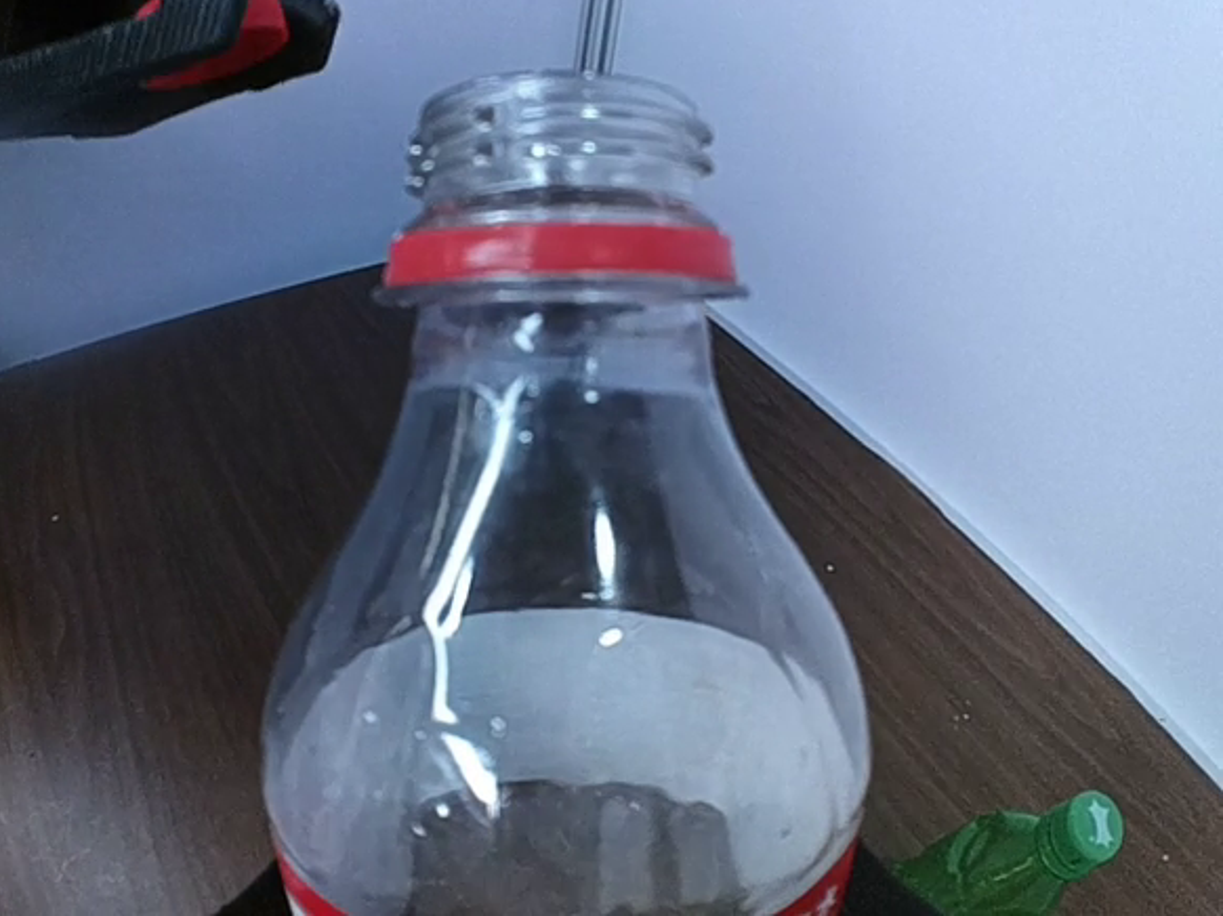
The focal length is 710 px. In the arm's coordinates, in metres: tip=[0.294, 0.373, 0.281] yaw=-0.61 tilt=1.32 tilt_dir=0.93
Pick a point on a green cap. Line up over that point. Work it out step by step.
Green cap: at (1081, 837)
Spot straight below the gripper: (572, 788)
Offset right in the picture ≈ 0.197 m
Offset up in the picture ≈ 0.004 m
Picture right, in the arm's axes = (cos(yaw), sin(yaw)) = (cos(-0.61), sin(-0.61)) = (0.820, -0.573)
Picture up, in the arm's axes = (-sin(yaw), cos(yaw)) = (0.573, 0.820)
Move = offset right × picture right + offset up × picture up = 0.197 × (0.820, -0.573) + 0.004 × (0.573, 0.820) = (0.164, -0.110) m
New position = tip + move = (0.294, 0.373) + (0.164, -0.110) = (0.458, 0.263) m
Length of the move = √(0.164² + (-0.110)²) = 0.197 m
Lined up already (within 0.02 m)? 0.197 ≥ 0.02, so no
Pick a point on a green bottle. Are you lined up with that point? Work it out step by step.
Green bottle: at (1009, 864)
Spot straight below the gripper: (572, 788)
Offset right in the picture ≈ 0.190 m
Offset up in the picture ≈ 0.007 m, ignoring height (the point only appears below the landing spot because of the viewpoint)
Picture right, in the arm's axes = (cos(yaw), sin(yaw)) = (cos(-0.61), sin(-0.61)) = (0.820, -0.573)
Picture up, in the arm's axes = (-sin(yaw), cos(yaw)) = (0.573, 0.820)
Move = offset right × picture right + offset up × picture up = 0.190 × (0.820, -0.573) + 0.007 × (0.573, 0.820) = (0.160, -0.103) m
New position = tip + move = (0.294, 0.373) + (0.160, -0.103) = (0.454, 0.270) m
Length of the move = √(0.160² + (-0.103)²) = 0.190 m
Lined up (within 0.02 m)? 0.190 ≥ 0.02, so no
